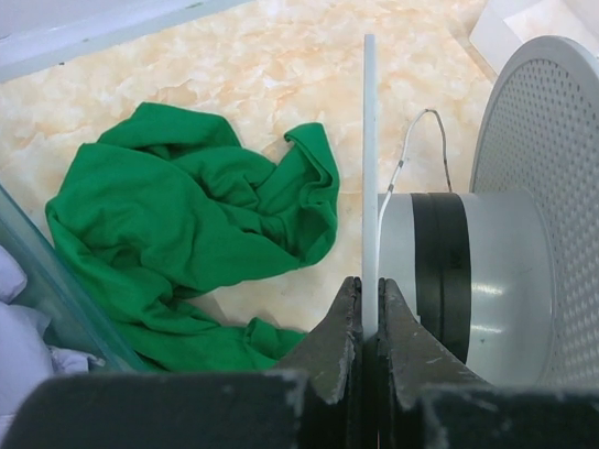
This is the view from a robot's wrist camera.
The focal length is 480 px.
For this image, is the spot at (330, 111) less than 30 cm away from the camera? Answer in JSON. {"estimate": false}
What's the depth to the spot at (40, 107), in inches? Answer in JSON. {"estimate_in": 19.0}
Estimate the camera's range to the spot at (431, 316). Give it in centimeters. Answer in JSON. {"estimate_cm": 15.3}
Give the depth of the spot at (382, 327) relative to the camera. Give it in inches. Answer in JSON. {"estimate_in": 4.0}
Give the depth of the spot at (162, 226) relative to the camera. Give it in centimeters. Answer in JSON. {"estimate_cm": 38.9}
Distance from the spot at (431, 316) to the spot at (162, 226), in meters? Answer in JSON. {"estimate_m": 0.280}
